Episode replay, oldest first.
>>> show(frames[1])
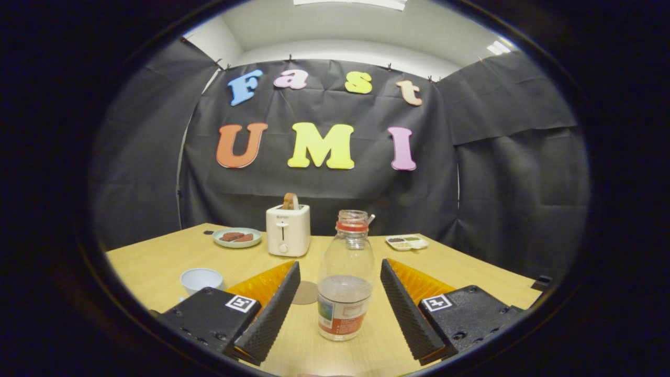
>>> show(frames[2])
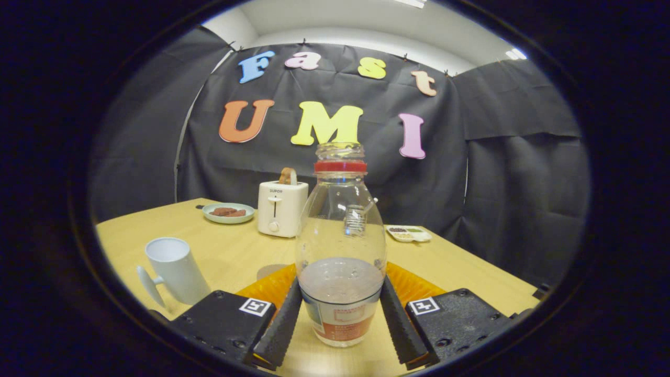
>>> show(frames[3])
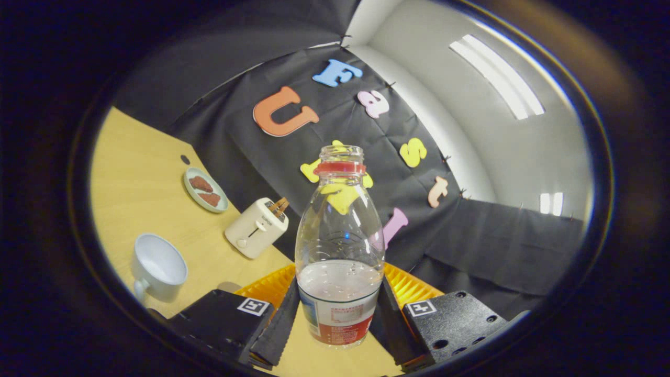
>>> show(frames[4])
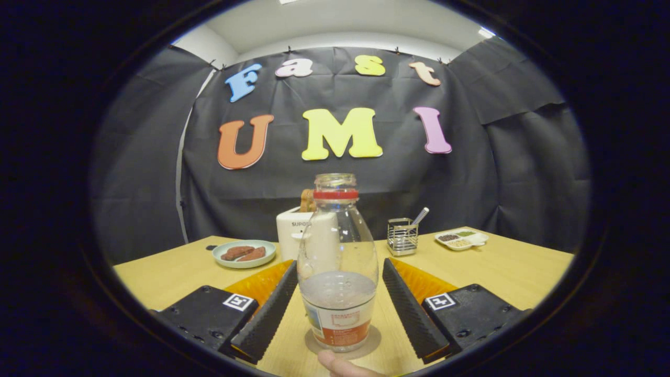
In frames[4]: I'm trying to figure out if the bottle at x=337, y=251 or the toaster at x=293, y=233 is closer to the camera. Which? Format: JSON {"value": "bottle"}
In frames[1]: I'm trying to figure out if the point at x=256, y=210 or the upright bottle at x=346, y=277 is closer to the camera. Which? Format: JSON {"value": "upright bottle at x=346, y=277"}
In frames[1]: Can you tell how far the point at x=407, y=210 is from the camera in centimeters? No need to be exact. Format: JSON {"value_cm": 90}
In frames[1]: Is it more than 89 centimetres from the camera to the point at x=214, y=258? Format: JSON {"value": false}
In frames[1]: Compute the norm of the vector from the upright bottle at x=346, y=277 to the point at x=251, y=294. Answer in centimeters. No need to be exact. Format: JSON {"value_cm": 9}
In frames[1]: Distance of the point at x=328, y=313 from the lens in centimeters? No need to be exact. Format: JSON {"value_cm": 14}
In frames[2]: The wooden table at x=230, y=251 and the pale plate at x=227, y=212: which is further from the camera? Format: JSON {"value": "pale plate"}
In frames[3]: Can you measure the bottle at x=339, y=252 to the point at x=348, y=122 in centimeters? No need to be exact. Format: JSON {"value_cm": 97}
